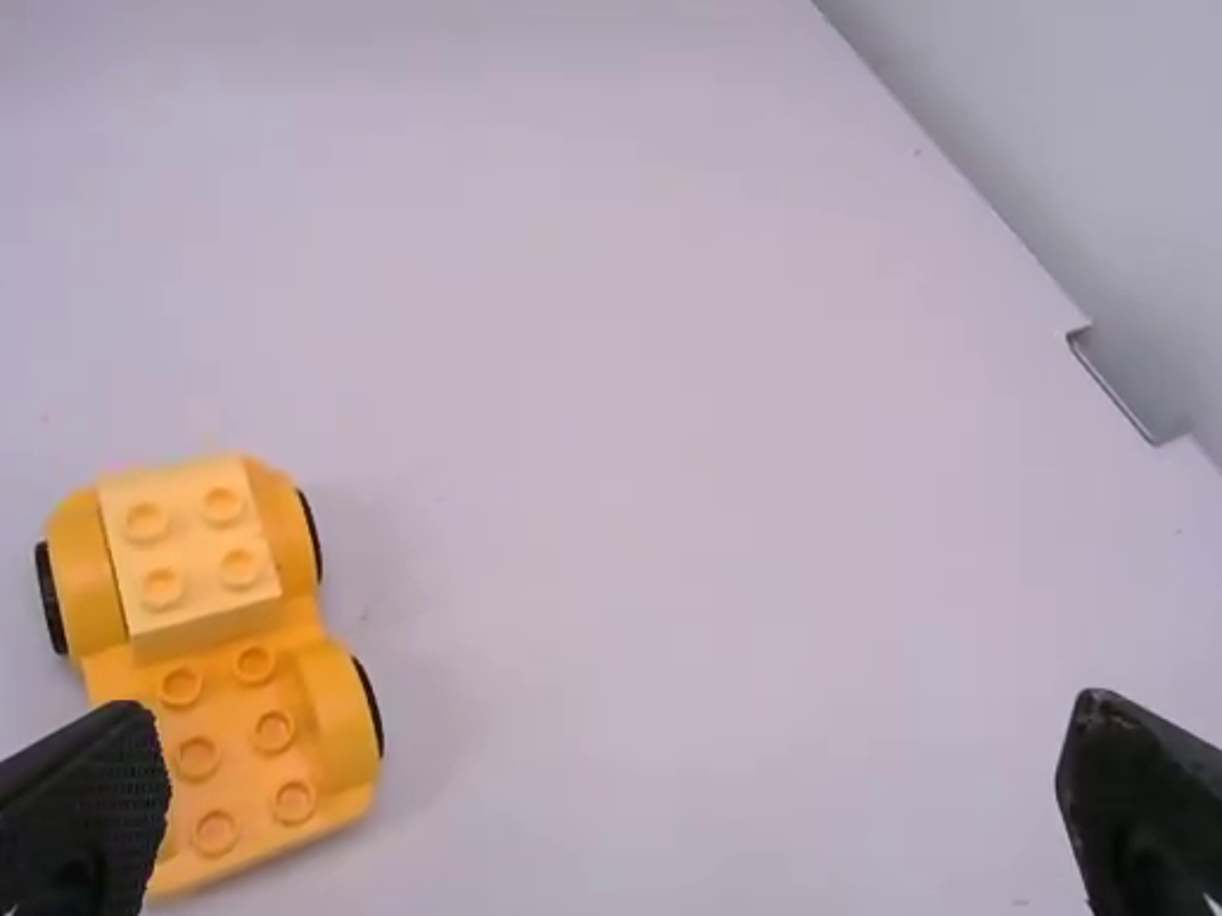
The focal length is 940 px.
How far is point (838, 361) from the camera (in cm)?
37.2
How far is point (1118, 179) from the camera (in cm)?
45.2
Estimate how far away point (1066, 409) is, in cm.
40.7
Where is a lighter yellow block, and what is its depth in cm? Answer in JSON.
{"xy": [193, 551], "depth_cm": 20.4}
